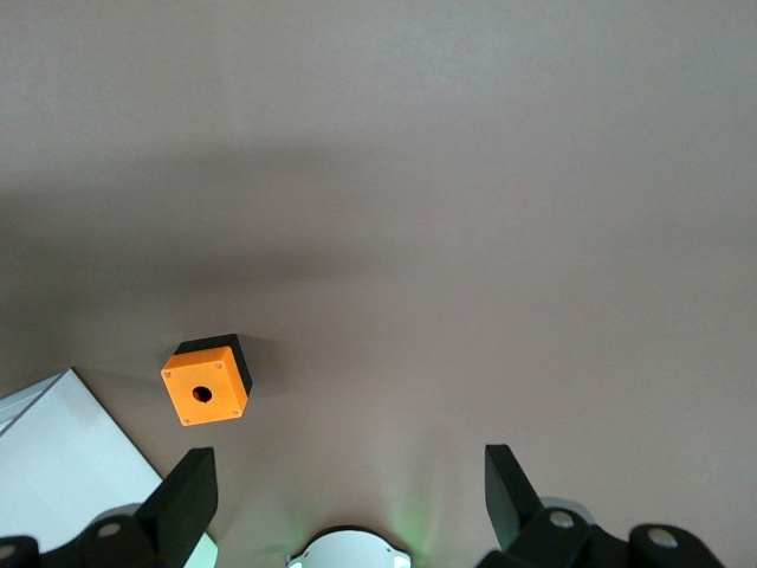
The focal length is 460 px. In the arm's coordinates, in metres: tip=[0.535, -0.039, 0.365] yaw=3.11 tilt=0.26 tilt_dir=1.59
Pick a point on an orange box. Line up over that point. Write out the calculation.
Orange box: pixel (206, 375)
Where the gripper would land: (362, 218)
Error right in the image ≈ -0.176 m
Error up in the image ≈ -0.157 m
Image right, in the arm's axes = (cos(yaw), sin(yaw)) = (cos(3.11), sin(3.11)) = (-1.000, 0.032)
Image up, in the arm's axes = (-sin(yaw), cos(yaw)) = (-0.032, -1.000)
Move = error right × image right + error up × image up = -0.176 × (-1.000, 0.032) + (-0.157) × (-0.032, -1.000) = (0.181, 0.151) m
Goal = tip + move = (0.535, -0.039) + (0.181, 0.151) = (0.716, 0.112) m
Distance to move = √(0.181² + 0.151²) = 0.236 m
Already lined up (within 0.02 m)? 0.236 ≥ 0.02, so no
